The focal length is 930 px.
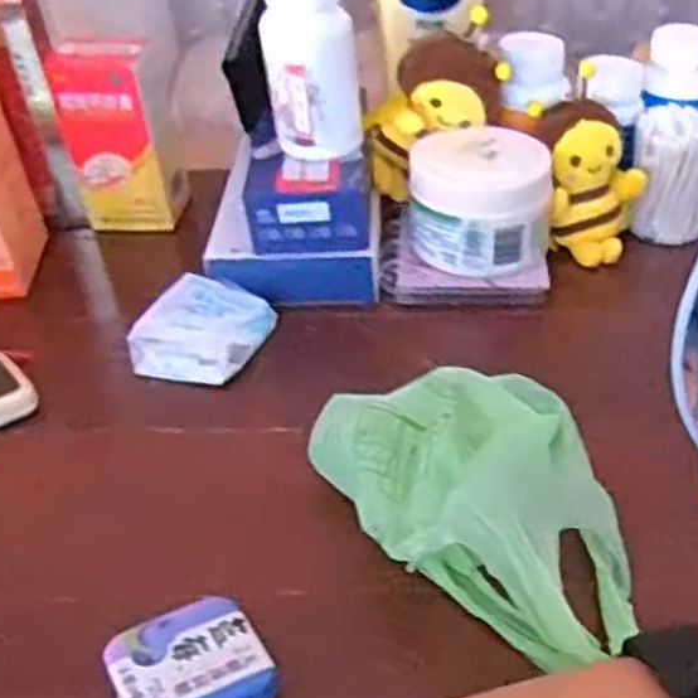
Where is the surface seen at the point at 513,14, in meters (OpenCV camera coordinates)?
(0.133, -0.251, 0.747)

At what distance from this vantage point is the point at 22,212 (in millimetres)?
649

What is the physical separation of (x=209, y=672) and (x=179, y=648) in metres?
0.017

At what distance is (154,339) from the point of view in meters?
0.565

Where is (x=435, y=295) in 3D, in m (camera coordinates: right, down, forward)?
(0.059, -0.031, 0.605)

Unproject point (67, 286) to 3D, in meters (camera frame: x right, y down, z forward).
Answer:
(-0.185, -0.036, 0.695)

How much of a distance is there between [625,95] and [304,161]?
0.720 feet

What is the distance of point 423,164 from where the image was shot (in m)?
0.589

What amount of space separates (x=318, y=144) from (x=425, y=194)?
0.070 m

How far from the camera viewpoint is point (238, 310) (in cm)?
58.2

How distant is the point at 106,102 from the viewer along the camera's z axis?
66.3 centimetres

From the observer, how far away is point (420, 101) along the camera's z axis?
0.611 m

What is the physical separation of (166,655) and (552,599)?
15.4 centimetres

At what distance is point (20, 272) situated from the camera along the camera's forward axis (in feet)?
2.127

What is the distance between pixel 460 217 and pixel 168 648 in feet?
1.030

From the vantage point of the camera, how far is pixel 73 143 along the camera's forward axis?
2.228 ft

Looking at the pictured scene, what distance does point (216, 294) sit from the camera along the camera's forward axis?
59.1 centimetres

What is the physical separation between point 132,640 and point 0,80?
0.417 metres
